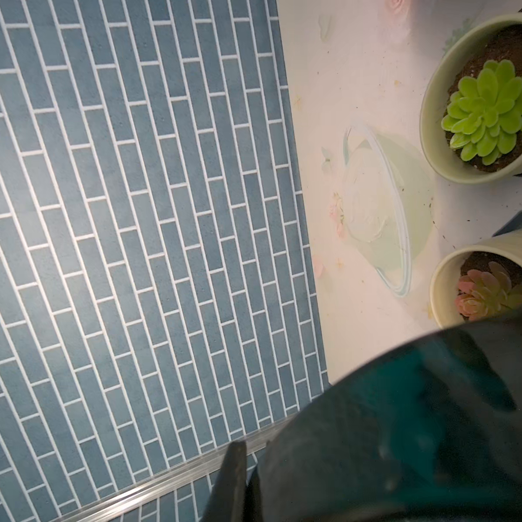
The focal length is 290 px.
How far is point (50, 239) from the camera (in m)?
0.549
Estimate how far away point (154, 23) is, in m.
0.564
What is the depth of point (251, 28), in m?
0.619
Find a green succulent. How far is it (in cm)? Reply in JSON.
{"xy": [493, 104], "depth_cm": 21.2}
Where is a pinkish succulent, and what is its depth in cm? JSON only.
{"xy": [490, 296], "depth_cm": 25.4}
